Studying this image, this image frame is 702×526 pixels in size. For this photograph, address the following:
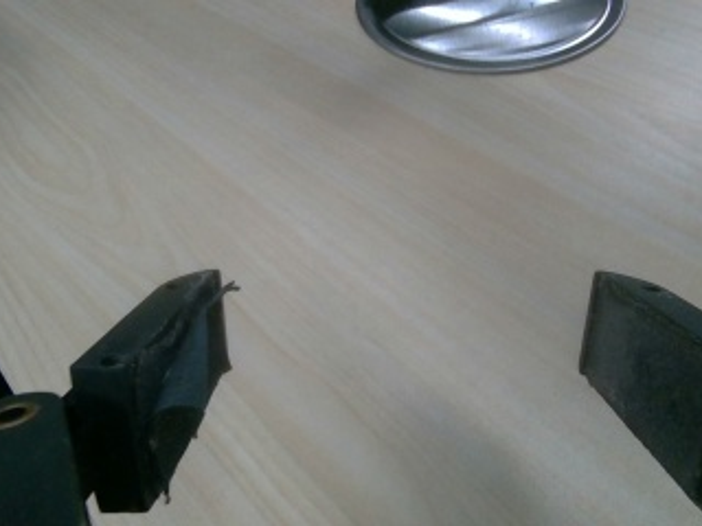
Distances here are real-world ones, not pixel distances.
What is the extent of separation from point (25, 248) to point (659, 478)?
246 mm

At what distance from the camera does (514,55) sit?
0.23 meters

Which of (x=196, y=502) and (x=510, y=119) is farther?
(x=510, y=119)

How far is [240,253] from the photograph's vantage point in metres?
0.19

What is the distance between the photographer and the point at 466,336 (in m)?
0.16

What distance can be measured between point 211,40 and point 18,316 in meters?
0.18

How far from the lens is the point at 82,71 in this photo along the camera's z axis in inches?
10.63

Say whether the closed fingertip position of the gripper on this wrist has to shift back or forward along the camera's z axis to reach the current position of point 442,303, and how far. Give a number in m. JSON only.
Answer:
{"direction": "forward", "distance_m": 0.057}

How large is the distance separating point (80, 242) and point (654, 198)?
0.23m

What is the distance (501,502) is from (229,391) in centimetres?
9.1

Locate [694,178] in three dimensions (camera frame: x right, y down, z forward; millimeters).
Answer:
(137, -34, 187)

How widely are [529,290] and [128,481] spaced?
14.1 centimetres

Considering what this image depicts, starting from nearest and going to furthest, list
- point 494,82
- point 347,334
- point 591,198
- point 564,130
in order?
point 347,334 < point 591,198 < point 564,130 < point 494,82

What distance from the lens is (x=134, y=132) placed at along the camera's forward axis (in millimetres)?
237

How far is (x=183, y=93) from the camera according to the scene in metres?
0.25

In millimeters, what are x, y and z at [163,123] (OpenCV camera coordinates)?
(-93, -69, 238)

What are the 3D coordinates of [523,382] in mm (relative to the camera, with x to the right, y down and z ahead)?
(55, 38, 151)

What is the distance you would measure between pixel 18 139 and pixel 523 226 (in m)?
0.25

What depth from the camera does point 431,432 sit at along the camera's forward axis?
0.479ft

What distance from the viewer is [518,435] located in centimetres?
14.3

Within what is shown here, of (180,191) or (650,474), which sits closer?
(650,474)

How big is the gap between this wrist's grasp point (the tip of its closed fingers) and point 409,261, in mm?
69

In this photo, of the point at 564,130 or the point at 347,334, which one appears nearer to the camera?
the point at 347,334

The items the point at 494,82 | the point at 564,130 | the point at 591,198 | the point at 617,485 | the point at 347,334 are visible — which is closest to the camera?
the point at 617,485

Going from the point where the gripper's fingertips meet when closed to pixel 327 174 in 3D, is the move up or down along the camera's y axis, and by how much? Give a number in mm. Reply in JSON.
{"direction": "up", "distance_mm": 47}

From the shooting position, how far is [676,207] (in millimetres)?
180

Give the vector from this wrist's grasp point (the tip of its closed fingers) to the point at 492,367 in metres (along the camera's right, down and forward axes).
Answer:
(0.036, 0.026, 0.043)
